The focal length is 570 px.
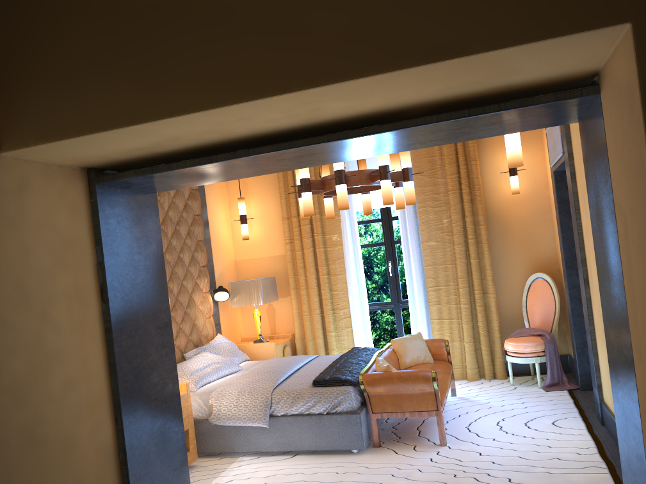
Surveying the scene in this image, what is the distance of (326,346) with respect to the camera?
6.93 metres

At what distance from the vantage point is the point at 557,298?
601 centimetres

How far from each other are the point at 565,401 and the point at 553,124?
3.29 m

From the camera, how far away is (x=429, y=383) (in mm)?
4386

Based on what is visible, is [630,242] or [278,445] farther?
[278,445]

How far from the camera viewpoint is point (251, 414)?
181 inches

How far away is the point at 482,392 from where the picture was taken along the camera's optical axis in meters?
5.82

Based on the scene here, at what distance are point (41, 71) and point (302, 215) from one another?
292 centimetres

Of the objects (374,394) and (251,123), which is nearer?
(251,123)

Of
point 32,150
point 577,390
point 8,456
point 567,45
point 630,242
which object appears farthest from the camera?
point 577,390

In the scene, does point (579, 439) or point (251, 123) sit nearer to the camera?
point (251, 123)

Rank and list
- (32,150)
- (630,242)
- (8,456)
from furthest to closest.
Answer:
(32,150), (8,456), (630,242)

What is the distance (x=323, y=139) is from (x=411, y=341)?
11.6 ft

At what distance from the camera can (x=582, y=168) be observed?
4181 mm

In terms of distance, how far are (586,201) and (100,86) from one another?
134 inches

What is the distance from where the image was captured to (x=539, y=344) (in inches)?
225

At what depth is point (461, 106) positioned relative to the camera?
2.62 metres

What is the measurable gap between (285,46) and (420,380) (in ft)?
10.0

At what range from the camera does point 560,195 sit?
5.55m

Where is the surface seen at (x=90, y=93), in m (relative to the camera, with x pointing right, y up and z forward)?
(-0.95, 0.61, 2.35)

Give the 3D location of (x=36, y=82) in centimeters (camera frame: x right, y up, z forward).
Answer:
(-122, 67, 242)

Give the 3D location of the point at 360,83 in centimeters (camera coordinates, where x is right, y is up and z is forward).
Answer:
(14, 58, 208)

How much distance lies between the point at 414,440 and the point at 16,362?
3.21m
